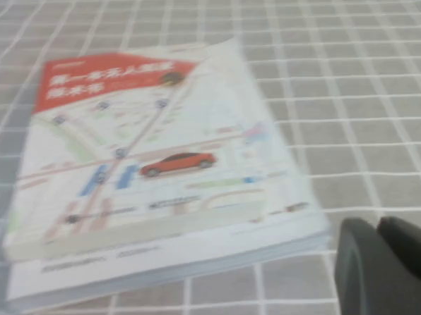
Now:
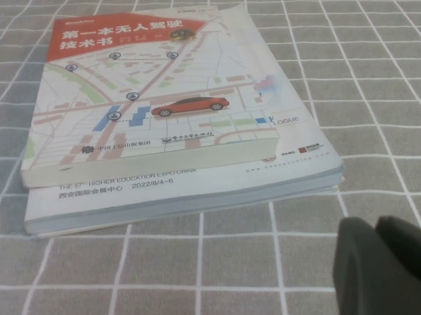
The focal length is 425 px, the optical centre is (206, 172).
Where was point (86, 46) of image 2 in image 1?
[75, 93]
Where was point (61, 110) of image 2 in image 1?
[47, 172]
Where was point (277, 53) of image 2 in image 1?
[267, 91]
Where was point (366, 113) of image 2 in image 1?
[355, 159]
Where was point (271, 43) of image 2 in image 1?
[261, 79]
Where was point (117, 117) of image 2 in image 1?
[104, 178]
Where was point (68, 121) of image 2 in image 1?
[54, 184]
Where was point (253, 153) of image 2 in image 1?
[239, 216]
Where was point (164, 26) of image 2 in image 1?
[154, 69]
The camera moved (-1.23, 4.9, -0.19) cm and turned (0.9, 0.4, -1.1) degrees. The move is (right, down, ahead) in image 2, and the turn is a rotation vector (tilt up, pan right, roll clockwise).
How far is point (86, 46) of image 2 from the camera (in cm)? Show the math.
In image 1: (75, 93)
Lens distortion: small
Without the rotation = (75, 93) rotated by (-0.9, -0.4, 1.1) degrees = (74, 97)
Parallax in y = 97 - 46 = 51 px
Pixels from centre = 97 - 172 = -75 px
Depth = (focal length * move down - pixels from centre * move ahead) / parallax = (425 * 4.9 - (-75) * (-0.19)) / 51 = (2082.5 - 14.25) / 51 = 2068.25 / 51 = 40.6 cm
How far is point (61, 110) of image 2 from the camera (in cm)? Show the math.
In image 1: (47, 172)
Lens distortion: small
Without the rotation = (47, 172) rotated by (-0.9, -0.4, 1.1) degrees = (44, 176)
Parallax in y = 176 - 110 = 66 px
Pixels from centre = 176 - 172 = 4 px
Depth = (focal length * move down - pixels from centre * move ahead) / parallax = (425 * 4.9 - 4 * (-0.19)) / 66 = (2082.5 - (-0.76)) / 66 = 2083.26 / 66 = 31.6 cm
